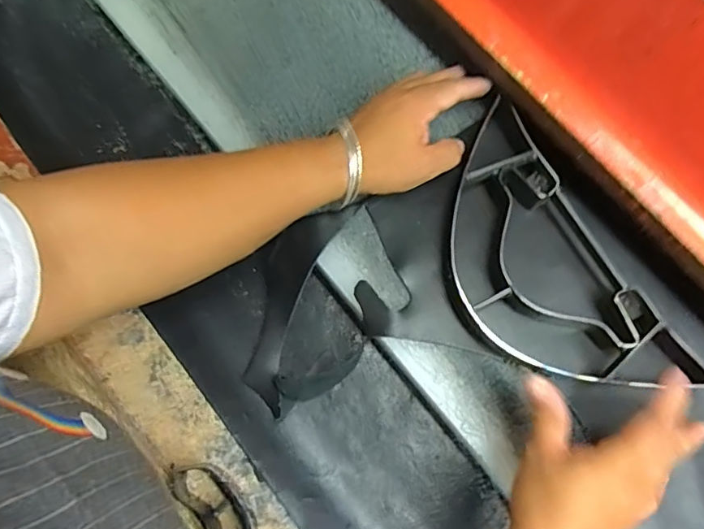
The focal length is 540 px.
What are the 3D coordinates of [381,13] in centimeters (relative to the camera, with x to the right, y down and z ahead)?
(2.8, -23.3, 51.3)

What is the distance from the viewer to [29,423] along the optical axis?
23.1cm

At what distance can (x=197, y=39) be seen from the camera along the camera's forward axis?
1.671ft

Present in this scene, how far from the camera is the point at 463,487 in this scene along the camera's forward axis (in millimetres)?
435

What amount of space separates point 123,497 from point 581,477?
0.837 feet

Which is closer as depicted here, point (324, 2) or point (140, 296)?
point (140, 296)

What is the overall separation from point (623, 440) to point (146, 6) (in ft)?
1.74

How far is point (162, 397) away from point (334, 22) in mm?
363

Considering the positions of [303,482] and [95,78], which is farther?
[95,78]

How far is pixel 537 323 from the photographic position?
434 millimetres

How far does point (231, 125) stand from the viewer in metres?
0.49

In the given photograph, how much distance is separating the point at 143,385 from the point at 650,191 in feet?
1.36

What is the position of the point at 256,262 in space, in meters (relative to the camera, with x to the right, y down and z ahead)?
(-0.084, -0.001, 0.485)

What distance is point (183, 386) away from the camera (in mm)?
442

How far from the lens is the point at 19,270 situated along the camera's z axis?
0.28 meters

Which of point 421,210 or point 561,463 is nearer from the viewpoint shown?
point 561,463

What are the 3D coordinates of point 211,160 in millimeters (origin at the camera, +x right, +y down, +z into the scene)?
(-96, -71, 377)

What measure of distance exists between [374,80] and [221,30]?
149 millimetres

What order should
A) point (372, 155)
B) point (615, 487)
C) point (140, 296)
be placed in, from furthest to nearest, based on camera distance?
point (372, 155), point (140, 296), point (615, 487)

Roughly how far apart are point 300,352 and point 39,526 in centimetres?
26.8

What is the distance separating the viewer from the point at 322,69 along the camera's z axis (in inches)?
19.43

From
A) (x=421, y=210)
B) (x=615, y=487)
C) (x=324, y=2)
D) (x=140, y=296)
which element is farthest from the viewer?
(x=324, y=2)

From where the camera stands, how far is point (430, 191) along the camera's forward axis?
45.6 centimetres
